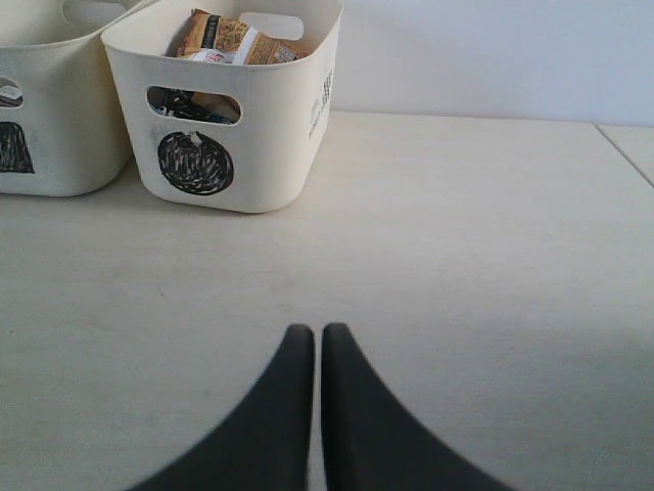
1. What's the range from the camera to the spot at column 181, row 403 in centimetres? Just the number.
30.4
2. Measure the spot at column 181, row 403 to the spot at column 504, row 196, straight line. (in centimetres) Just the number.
36.0
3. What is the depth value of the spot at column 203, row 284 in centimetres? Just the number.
38.7
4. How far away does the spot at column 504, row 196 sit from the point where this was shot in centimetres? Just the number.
50.6
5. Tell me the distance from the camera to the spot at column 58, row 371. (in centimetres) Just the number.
31.9
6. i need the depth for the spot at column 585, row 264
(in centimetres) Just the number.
42.5
